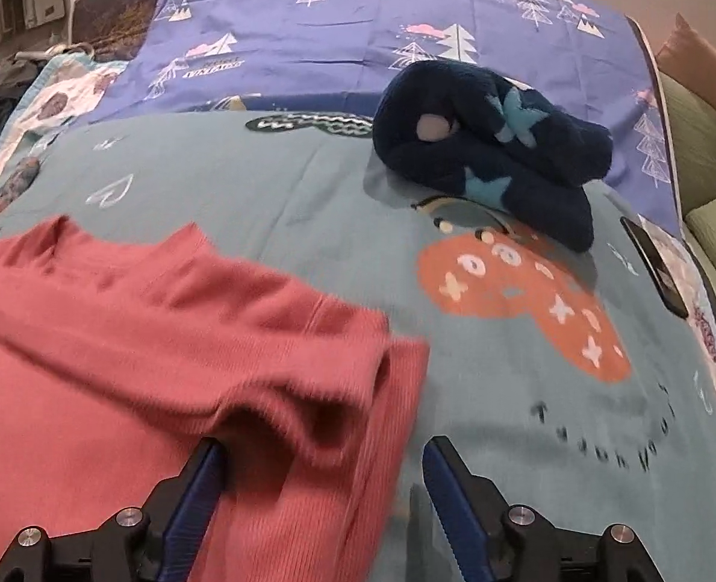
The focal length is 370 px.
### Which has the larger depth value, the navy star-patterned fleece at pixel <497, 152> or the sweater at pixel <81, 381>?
the navy star-patterned fleece

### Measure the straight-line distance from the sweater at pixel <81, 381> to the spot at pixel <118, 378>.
approximately 2.1 centimetres

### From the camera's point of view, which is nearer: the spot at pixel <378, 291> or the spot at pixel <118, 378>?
the spot at pixel <118, 378>

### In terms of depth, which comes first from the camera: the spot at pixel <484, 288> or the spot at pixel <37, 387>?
the spot at pixel <37, 387>

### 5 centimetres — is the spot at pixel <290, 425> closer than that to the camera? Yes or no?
no

